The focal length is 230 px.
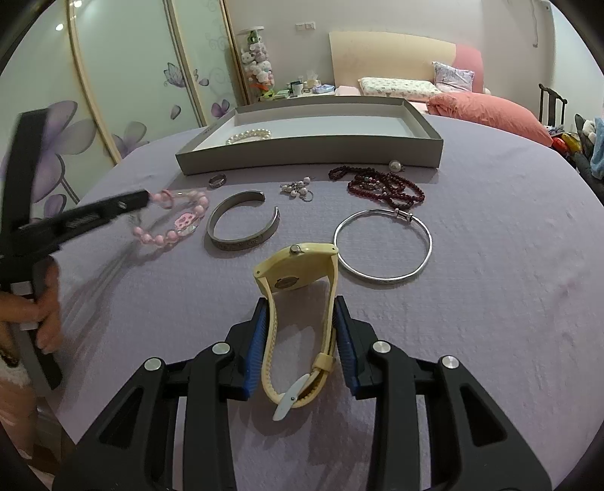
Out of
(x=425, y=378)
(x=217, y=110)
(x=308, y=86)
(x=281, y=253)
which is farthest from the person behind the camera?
(x=308, y=86)

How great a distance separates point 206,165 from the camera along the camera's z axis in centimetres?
26.5

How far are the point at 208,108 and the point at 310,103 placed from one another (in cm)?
145.0

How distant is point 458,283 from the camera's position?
0.411 feet

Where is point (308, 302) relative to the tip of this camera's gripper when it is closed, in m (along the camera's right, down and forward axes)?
(0.003, -0.002, 0.007)

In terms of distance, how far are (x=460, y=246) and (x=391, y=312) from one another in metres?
0.079

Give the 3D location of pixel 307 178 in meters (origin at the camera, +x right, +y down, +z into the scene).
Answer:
(0.005, -0.064, 0.219)

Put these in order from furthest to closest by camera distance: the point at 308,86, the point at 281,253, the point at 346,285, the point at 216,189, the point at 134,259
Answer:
the point at 308,86 → the point at 216,189 → the point at 134,259 → the point at 346,285 → the point at 281,253

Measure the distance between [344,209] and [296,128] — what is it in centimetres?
21.6

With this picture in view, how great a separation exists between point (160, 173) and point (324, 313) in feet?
1.129

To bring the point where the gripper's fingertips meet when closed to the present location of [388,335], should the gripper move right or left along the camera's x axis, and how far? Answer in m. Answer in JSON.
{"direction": "right", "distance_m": 0.046}

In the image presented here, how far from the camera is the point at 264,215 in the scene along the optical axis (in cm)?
19.6

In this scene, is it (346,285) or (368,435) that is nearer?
(368,435)

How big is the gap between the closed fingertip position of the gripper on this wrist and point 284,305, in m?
0.014

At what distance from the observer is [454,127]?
0.983ft

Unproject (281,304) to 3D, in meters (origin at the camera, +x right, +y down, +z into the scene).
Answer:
(-0.012, 0.036, 0.137)

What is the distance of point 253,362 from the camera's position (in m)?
0.078

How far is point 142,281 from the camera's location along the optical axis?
6.49 inches

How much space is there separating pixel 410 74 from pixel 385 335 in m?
2.271

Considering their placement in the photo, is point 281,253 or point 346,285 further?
point 346,285

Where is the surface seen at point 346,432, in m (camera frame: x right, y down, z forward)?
(0.021, 0.089, 0.082)

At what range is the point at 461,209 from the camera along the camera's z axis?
170 millimetres

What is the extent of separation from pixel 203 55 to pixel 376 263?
6.297 ft

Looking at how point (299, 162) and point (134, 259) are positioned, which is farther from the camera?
point (299, 162)

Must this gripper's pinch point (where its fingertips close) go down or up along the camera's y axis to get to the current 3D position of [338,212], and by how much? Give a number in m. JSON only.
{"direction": "up", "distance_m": 0.062}

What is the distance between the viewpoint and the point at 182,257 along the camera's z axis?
17.7 centimetres

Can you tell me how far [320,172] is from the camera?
0.231 metres
